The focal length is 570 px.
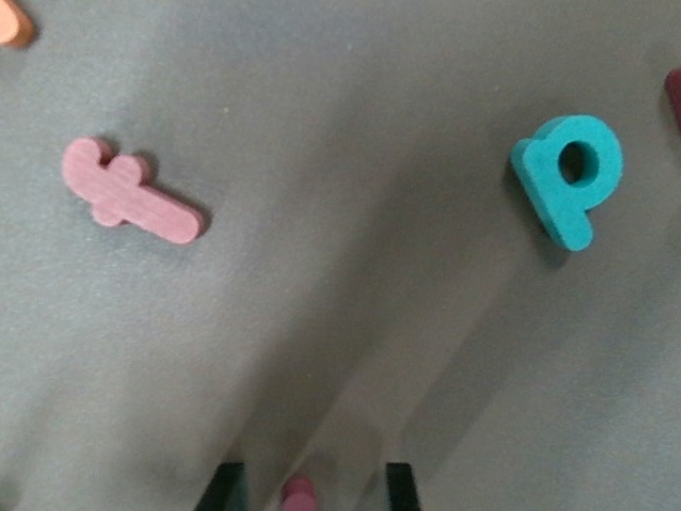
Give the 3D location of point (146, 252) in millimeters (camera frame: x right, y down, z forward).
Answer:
(-47, -1, 139)

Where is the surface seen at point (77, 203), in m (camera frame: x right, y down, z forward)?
(-0.062, -0.012, 0.135)

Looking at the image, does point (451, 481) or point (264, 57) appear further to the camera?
point (451, 481)

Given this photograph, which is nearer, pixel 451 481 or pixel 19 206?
pixel 19 206

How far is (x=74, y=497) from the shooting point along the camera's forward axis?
147mm

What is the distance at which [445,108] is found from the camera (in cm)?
14.1

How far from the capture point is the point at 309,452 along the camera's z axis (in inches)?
6.00

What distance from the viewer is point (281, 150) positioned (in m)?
0.138

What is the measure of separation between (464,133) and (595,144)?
33mm

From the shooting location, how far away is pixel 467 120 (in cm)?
14.2

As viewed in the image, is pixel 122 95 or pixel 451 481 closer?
pixel 122 95

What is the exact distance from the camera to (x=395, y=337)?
0.491 ft

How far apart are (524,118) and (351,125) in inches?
1.75

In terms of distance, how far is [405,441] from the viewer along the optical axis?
155mm

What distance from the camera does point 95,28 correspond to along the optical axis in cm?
12.9

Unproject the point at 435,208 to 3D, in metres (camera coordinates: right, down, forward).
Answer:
(0.025, -0.012, 0.145)

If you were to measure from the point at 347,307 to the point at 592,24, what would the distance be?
95 millimetres

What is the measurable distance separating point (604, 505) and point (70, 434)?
0.155 m

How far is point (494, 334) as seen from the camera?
0.501ft

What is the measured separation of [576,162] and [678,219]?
35mm

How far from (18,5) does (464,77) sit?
4.05 inches
